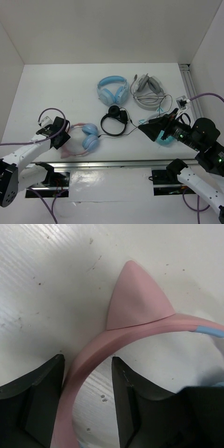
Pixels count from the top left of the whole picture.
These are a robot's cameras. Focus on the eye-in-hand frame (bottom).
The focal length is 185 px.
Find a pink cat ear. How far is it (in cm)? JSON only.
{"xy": [137, 299], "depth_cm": 13.1}
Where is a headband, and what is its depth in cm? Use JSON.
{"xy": [85, 365], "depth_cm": 13.6}
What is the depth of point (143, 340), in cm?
15.5
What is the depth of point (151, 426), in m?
0.056
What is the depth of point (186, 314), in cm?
15.1
